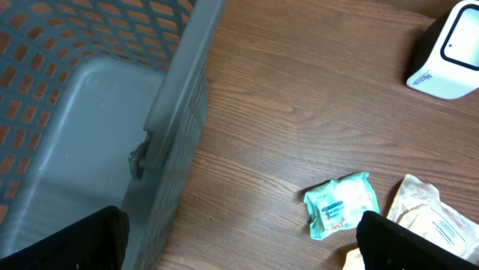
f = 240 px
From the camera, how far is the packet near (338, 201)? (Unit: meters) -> 0.366m.
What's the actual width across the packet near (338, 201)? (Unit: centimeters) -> 7.4cm.
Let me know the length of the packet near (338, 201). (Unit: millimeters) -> 104mm.
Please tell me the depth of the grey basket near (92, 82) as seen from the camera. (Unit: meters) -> 0.400m.
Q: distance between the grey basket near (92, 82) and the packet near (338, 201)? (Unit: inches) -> 17.2in.
